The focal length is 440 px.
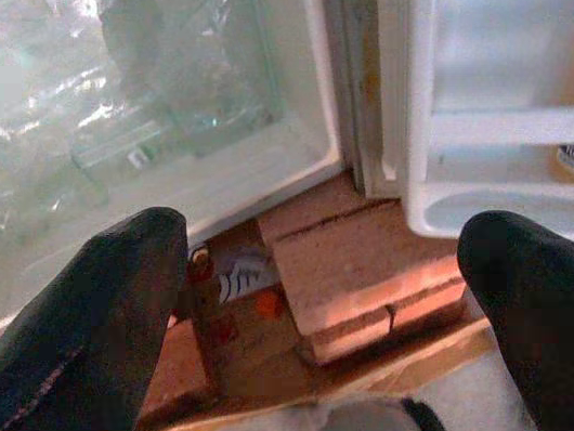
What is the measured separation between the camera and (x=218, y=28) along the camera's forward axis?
414 millimetres

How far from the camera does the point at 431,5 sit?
7.98 inches

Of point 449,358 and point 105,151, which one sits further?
point 449,358

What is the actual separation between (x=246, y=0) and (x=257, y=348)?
1.429 ft

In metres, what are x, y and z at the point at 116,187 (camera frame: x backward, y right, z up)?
(-0.498, -0.190, 0.031)

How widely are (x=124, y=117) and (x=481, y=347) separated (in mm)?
501

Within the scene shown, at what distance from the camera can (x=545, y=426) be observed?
2.95 inches

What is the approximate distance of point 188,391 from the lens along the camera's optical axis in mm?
546

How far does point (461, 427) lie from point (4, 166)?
573 mm

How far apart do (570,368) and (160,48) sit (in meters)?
0.417

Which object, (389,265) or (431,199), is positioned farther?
(389,265)

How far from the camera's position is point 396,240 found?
0.457 metres

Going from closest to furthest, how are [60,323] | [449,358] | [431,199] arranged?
[60,323], [431,199], [449,358]

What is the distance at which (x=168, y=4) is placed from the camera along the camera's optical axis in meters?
0.381

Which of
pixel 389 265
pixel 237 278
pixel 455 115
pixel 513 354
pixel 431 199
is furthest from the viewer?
pixel 237 278

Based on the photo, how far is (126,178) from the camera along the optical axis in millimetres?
497

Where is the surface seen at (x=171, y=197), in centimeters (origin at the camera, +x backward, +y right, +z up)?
(-47.9, -12.4, 1.9)

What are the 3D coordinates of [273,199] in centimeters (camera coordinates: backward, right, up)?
(-48.0, -1.5, 1.7)

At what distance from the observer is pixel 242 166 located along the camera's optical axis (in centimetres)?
48.8

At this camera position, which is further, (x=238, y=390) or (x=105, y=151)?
(x=238, y=390)

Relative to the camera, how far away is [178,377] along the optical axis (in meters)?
0.557

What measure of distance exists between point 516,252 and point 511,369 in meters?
0.024
